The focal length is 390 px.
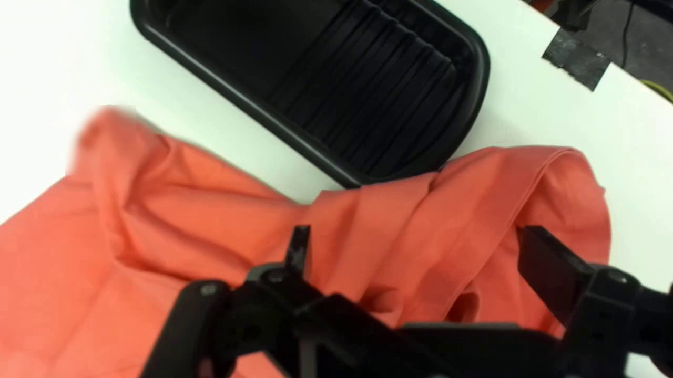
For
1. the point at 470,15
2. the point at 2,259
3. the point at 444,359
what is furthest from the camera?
the point at 470,15

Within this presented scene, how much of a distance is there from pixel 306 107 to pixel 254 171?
6.1cm

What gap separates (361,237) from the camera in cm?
24.2

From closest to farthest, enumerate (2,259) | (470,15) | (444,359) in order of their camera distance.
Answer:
(444,359), (2,259), (470,15)

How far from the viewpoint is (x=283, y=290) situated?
10.9 centimetres

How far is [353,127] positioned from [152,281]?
17.1 cm

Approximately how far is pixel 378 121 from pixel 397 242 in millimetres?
97

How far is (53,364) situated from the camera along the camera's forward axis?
23.4 centimetres

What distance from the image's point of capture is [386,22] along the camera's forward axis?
0.984 feet

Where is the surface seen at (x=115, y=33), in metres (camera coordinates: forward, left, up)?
(0.290, 0.167, 0.118)

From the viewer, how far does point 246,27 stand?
293mm

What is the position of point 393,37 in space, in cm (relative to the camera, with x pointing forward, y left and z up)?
(29.9, -4.2, 11.9)

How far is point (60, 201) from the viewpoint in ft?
0.815

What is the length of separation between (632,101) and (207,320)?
0.353m

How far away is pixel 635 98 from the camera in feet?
1.002

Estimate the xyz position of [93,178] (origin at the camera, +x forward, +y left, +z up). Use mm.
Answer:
(255, 161, 8)

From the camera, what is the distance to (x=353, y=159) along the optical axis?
28.3cm

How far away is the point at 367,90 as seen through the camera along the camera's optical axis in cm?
29.1

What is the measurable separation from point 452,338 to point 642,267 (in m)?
0.280

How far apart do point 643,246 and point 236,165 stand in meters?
0.309

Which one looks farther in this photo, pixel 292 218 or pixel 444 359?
pixel 292 218
